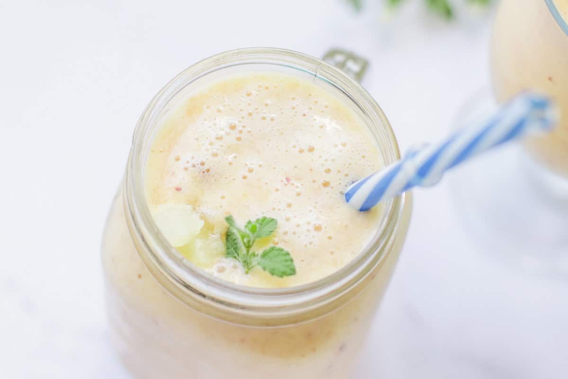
Input: What width must the gripper clear to close on the jar rim?
(A) 1.3 inches
(B) 2.8 inches
Output: (B) 2.8 inches
Input: Which of the fruit chunk seen at x=177, y=223 and the striped straw seen at x=452, y=150 is the camera farther from?
(A) the striped straw
(B) the fruit chunk
Output: (B) the fruit chunk
Input: The fruit chunk seen at x=177, y=223 — how wide is it in reality (inches)?
Output: 0.5 inches.
Input: Does a 1 inch opening suffice to grasp the peach smoothie seen at x=263, y=174 across its width?
(A) Yes
(B) No
Output: (B) No
